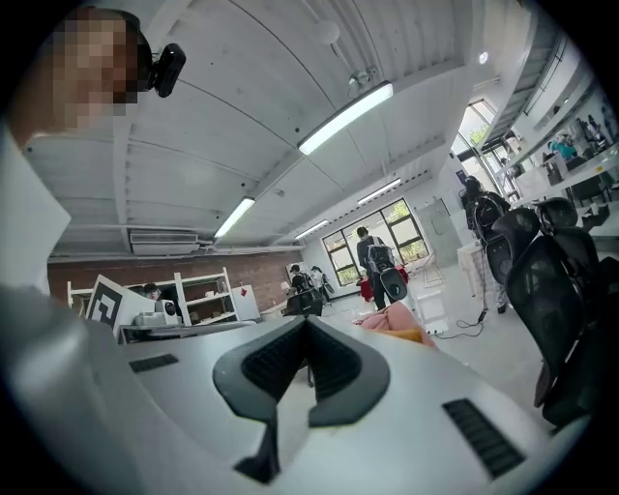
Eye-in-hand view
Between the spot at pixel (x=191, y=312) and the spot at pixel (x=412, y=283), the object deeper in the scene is the spot at pixel (x=412, y=283).
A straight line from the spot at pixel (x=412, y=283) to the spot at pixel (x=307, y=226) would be 3.60 m long.
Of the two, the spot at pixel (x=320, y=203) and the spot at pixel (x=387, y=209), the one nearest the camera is the spot at pixel (x=320, y=203).
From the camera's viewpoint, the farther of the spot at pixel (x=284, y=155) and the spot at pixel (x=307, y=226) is the spot at pixel (x=307, y=226).
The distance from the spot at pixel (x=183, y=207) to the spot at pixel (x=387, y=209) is 5.71 m.
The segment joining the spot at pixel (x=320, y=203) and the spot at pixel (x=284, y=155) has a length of 1.94 m.
